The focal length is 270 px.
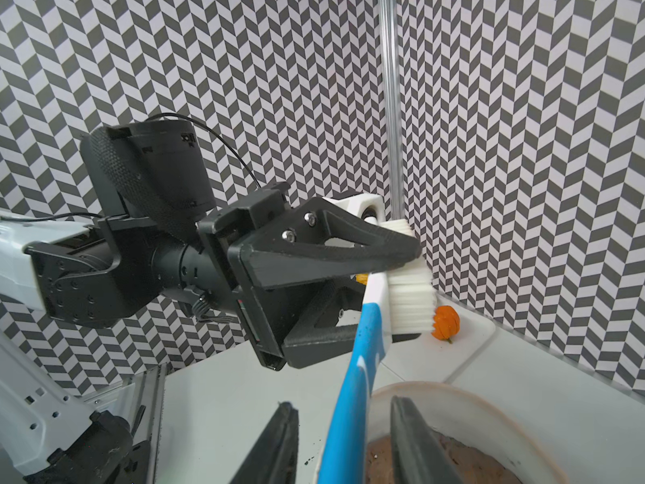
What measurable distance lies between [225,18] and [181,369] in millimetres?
693

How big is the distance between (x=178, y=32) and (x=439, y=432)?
71.7cm

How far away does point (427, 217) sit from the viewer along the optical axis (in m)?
0.724

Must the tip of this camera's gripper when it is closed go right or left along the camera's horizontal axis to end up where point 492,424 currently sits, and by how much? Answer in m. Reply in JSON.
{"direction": "right", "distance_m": 0.154}

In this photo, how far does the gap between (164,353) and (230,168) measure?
0.429 metres

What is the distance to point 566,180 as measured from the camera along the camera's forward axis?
0.434 m

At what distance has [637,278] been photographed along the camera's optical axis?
383 millimetres

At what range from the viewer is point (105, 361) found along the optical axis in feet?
1.895

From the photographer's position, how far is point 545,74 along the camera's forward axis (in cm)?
42.5

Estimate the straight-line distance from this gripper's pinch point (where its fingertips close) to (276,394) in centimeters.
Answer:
47.8

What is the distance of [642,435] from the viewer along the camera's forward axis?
35.6 centimetres

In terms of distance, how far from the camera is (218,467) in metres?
0.404

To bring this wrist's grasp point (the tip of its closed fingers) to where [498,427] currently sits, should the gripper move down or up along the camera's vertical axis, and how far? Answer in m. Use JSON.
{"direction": "down", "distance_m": 0.106}

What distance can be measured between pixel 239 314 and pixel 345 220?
0.261ft

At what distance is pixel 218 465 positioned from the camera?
0.408 metres

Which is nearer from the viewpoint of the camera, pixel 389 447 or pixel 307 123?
pixel 389 447

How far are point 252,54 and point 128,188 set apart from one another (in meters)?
0.532

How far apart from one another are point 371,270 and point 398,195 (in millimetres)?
723

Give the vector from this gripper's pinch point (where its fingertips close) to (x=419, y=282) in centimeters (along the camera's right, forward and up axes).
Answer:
(3.4, 2.0, 3.8)

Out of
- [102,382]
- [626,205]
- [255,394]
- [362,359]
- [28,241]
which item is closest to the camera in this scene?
[362,359]

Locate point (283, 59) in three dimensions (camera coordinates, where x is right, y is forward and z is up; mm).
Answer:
(-84, 608, 372)

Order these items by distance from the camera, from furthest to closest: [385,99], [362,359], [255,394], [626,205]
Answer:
1. [385,99]
2. [255,394]
3. [626,205]
4. [362,359]

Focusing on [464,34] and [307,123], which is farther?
[307,123]

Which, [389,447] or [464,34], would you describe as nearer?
[389,447]

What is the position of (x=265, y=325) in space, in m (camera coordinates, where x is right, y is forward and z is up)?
(-0.031, 0.147, -0.043)

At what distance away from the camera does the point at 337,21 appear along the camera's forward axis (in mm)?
640

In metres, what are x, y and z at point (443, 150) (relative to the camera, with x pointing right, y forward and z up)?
(0.281, 0.627, 0.196)
